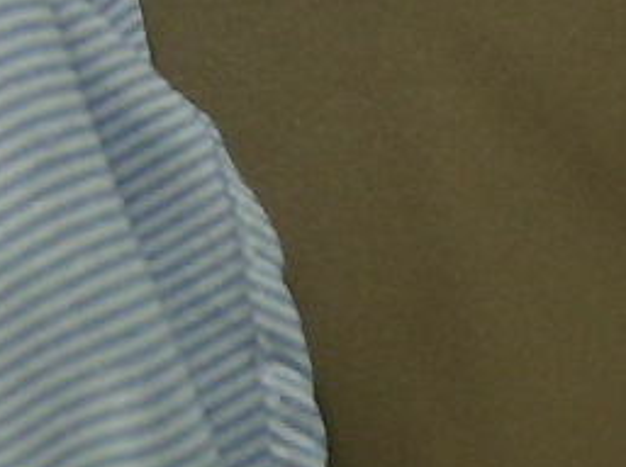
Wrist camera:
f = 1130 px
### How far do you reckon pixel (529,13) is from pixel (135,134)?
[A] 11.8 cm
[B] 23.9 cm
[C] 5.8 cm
[C] 5.8 cm

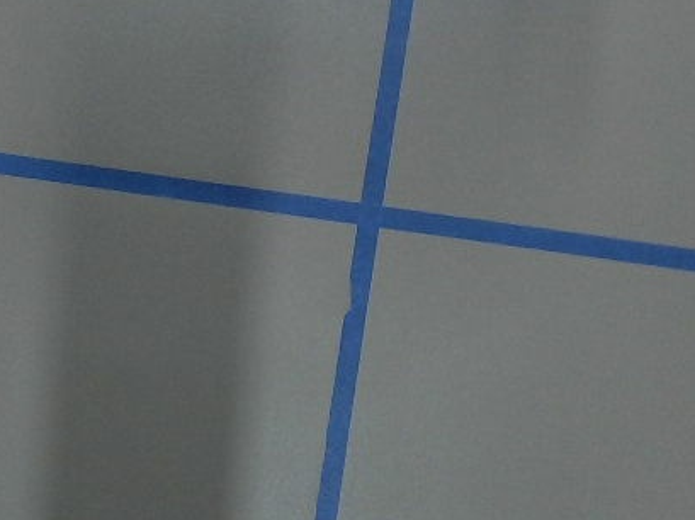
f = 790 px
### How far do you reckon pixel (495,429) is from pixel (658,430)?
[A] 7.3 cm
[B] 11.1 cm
[A] 7.3 cm

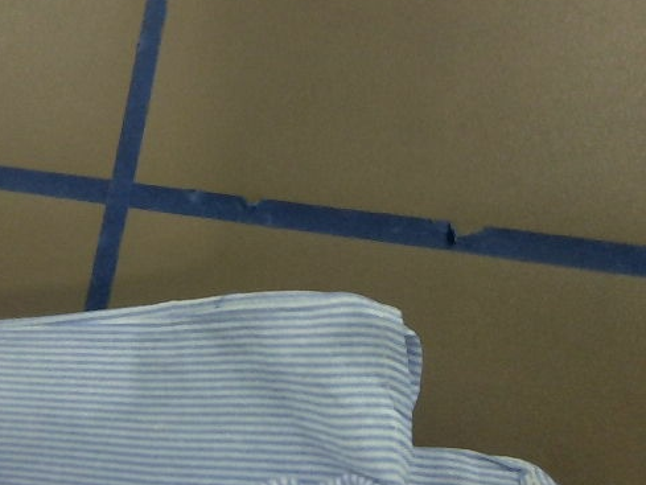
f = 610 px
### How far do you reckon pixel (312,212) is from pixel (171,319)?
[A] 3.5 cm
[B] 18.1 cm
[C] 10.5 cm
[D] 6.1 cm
[D] 6.1 cm

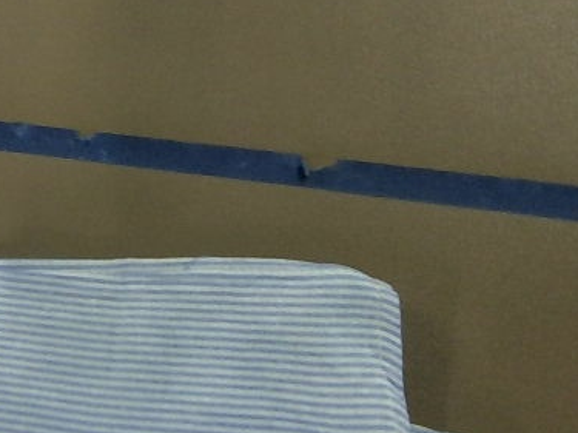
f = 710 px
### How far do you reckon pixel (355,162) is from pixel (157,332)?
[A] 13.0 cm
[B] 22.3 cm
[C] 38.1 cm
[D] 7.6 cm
[D] 7.6 cm

